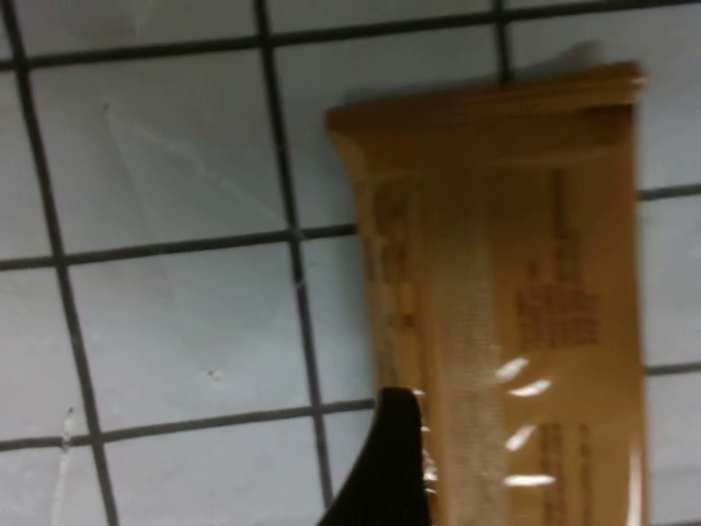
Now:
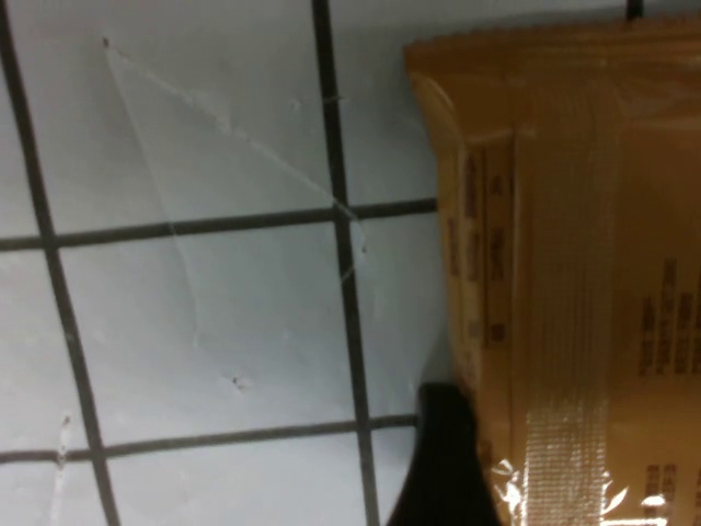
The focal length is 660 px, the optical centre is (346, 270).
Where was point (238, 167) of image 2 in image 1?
[211, 200]
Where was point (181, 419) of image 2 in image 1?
[165, 407]
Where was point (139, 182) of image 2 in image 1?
[133, 213]
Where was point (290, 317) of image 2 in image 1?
[254, 320]
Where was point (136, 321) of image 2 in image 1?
[129, 325]
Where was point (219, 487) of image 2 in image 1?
[197, 466]
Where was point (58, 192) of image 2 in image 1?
[68, 222]
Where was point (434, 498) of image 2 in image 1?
on the gripper
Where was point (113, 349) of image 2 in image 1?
[110, 349]
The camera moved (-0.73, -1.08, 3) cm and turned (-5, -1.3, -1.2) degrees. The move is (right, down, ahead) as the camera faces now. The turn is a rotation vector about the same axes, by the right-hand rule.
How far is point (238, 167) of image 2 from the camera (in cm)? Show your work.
Match in image 1: (211, 200)
Lens distortion: small
Corrected for the turn = (211, 200) rotated by (5, 1.3, 1.2) degrees = (227, 139)
Shift in y = 139 - 167 = -28 px
Pixels from centre = 139 - 270 = -131 px
Depth = (focal length × move down - pixels from centre × move ahead) / shift = (660 × (-1.08) - (-131) × 3) / (-28) = (-712.8 - (-393)) / (-28) = -319.8 / (-28) = 11.4 cm
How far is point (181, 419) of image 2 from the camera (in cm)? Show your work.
Match in image 1: (165, 407)
Lens distortion: small
Corrected for the turn = (165, 407) rotated by (5, 1.3, 1.2) degrees = (181, 344)
Shift in y = 344 - 419 = -75 px
Pixels from centre = 344 - 270 = 74 px
Depth = (focal length × move down - pixels from centre × move ahead) / shift = (660 × (-1.08) - 74 × 3) / (-75) = (-712.8 - 222) / (-75) = -934.8 / (-75) = 12.5 cm
